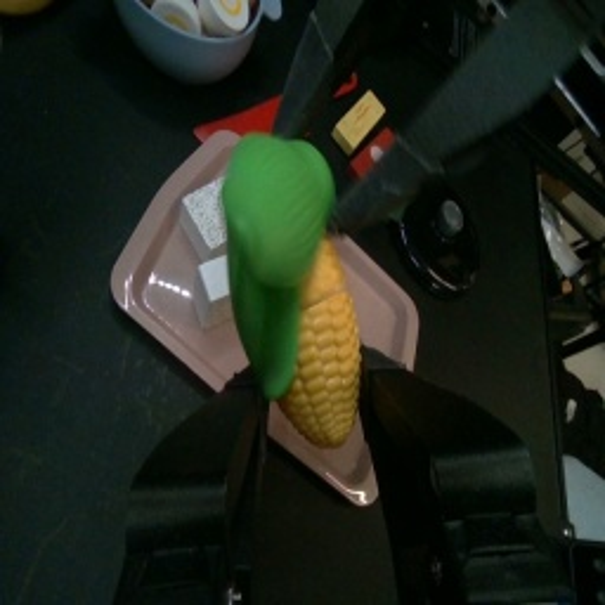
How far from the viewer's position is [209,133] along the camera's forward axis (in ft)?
0.98

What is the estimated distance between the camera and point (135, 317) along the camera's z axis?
0.23 metres

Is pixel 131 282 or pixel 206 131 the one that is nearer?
pixel 131 282

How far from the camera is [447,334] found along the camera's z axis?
0.34 m

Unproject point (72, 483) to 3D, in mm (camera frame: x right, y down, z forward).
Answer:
(-126, 73, 200)

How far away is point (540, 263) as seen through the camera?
16.98 inches

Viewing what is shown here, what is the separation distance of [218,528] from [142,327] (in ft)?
0.60

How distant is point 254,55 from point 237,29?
0.08m

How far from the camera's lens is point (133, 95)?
283 mm

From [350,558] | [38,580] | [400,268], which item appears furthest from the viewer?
[400,268]

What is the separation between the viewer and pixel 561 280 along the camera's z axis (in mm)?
703

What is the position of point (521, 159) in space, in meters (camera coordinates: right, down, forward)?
(0.285, -0.143, 0.481)

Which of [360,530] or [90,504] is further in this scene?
[360,530]

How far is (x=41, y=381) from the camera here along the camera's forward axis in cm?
20.7

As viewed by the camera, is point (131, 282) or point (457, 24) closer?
point (131, 282)

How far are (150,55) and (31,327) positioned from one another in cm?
16.6

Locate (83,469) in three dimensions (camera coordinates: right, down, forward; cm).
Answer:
(-12.2, 6.8, 20.4)

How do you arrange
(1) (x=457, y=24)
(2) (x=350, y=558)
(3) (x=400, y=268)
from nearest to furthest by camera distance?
(2) (x=350, y=558) < (3) (x=400, y=268) < (1) (x=457, y=24)

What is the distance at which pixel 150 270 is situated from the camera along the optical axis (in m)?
0.24

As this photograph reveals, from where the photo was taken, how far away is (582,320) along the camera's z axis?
70.8cm

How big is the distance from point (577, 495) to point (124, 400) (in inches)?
21.97

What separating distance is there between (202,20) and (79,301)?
0.556 ft
